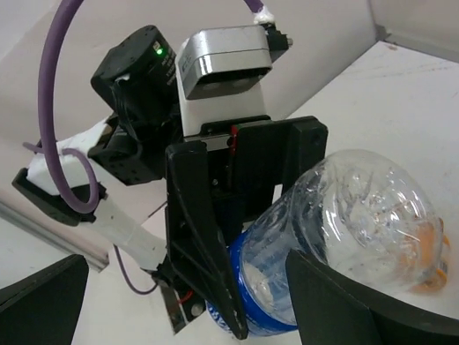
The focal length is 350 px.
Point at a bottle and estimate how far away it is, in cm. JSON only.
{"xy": [356, 212], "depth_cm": 14.2}
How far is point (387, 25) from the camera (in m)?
0.893
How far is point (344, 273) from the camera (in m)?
0.143
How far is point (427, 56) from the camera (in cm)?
76.6
